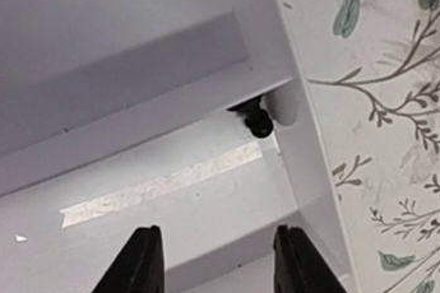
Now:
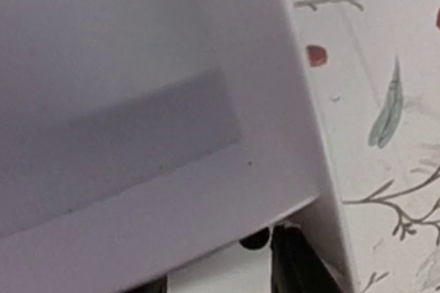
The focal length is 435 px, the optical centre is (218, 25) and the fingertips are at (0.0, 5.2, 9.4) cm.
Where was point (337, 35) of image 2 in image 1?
out of view
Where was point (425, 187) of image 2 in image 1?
[393, 79]
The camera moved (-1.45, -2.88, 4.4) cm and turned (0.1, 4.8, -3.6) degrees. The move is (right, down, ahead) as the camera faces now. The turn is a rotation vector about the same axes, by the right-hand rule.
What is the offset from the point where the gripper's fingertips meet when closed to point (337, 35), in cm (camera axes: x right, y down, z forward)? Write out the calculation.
Same point in image 1: out of view, so can't triangulate
Estimated depth: about 10.9 cm
Right of the camera = (x - centre x) * depth / focal length = (337 - 218) * 10.9 / 435 = 3.0 cm
Down from the camera = (y - centre y) * depth / focal length = (35 - 25) * 10.9 / 435 = 0.3 cm
Offset = (right, down, depth) - fingertips = (3.0, 0.3, 10.9) - (0.0, 5.2, 9.4) = (3.0, -4.9, 1.5) cm
If I closed now, would that point be between the fingertips? no
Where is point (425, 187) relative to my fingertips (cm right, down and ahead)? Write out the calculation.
Same point in image 1: (393, 79)
Lens distortion: too large to triangulate
Estimated depth: about 13.0 cm
Right of the camera: about 7.0 cm
Down from the camera: about 5.5 cm
Offset = (right, down, depth) - fingertips = (7.0, 5.5, 13.0) - (0.0, 5.2, 9.4) = (7.0, 0.3, 3.6) cm
If I closed now, would that point be between the fingertips? no
